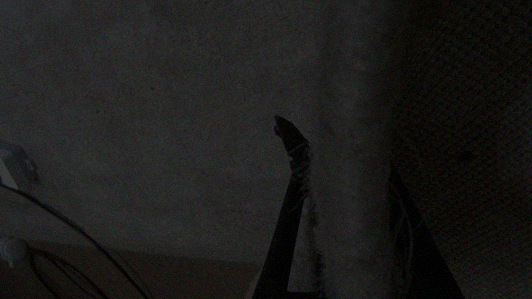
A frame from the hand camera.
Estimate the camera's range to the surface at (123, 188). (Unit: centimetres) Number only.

52.0

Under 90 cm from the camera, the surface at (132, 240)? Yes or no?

yes

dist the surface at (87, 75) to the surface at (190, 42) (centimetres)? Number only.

14.1

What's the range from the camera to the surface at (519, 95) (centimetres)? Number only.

11.6

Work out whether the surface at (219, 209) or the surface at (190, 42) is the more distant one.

surface at (219, 209)

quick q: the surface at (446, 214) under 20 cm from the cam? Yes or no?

yes

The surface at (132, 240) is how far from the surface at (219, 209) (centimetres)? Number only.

19.0

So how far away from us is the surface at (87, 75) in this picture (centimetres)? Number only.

43.8

